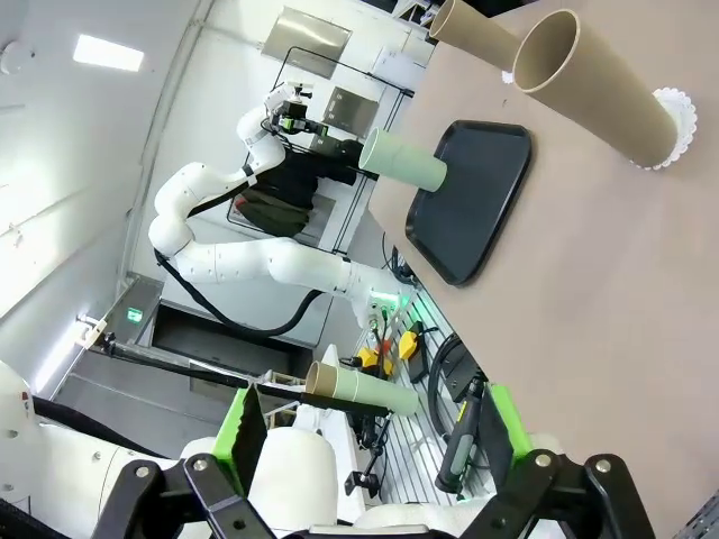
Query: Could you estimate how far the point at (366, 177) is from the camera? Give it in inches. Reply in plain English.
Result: Measured from the camera, the point at (366, 177) is 173.0 in away.
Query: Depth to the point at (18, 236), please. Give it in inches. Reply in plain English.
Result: The distance from the camera to the point at (18, 236) is 74.9 in.
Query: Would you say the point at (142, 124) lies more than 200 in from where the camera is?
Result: no
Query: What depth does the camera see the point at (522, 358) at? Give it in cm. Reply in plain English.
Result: Seen from the camera, the point at (522, 358) lies at a depth of 43.3 cm.
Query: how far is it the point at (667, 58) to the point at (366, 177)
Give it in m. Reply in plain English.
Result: As the crow flies, the point at (667, 58) to the point at (366, 177) is 4.198 m.
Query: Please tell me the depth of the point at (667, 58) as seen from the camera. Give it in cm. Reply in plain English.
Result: From the viewpoint of this photo, the point at (667, 58) is 30.1 cm away.
